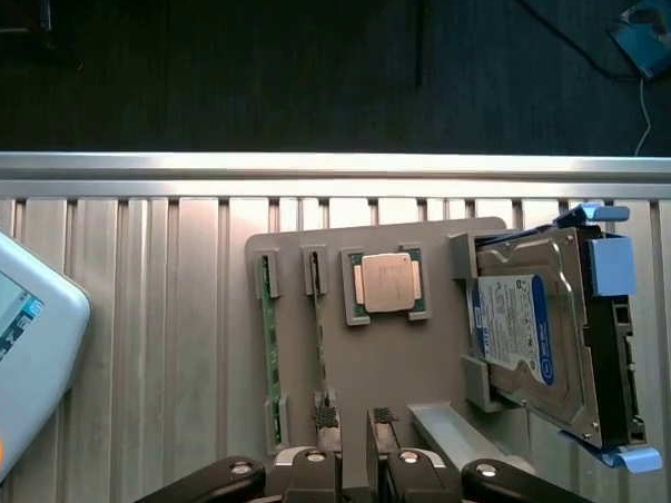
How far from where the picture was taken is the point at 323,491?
9.0cm

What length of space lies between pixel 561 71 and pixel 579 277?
1360 mm

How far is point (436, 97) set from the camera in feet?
4.148

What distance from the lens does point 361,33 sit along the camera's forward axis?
4.156 feet

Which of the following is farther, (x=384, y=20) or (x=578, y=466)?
(x=384, y=20)

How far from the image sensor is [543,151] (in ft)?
4.183

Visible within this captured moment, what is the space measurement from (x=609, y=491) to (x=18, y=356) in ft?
1.506

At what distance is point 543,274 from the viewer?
22.8 centimetres

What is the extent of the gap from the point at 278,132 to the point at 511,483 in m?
1.202

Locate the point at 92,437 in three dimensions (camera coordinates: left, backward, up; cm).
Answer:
(18.5, -33.0, -14.2)

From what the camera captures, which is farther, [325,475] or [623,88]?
[623,88]

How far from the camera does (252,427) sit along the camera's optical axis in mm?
335

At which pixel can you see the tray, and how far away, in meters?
(367, 370), 0.337 meters

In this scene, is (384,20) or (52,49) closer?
(52,49)

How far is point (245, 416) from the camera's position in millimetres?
336

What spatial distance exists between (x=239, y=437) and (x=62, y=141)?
1.160 m

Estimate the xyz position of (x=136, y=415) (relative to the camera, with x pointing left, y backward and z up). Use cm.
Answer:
(15.3, -33.4, -12.6)

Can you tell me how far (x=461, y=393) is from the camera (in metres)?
0.341
